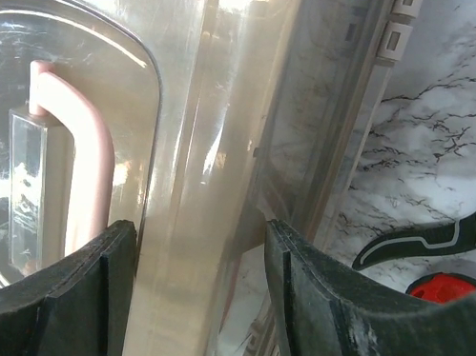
Are my finger tips less than 20 in off from the handle @ [468, 233]? Reply YES or NO.
YES
